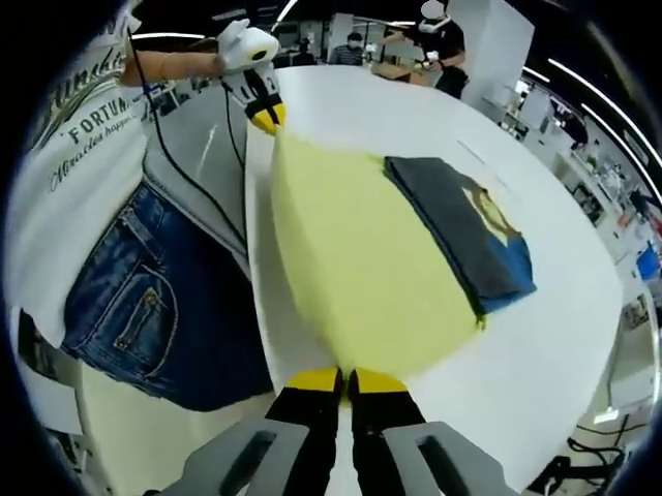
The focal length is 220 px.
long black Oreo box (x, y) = not in the image
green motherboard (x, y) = not in this picture
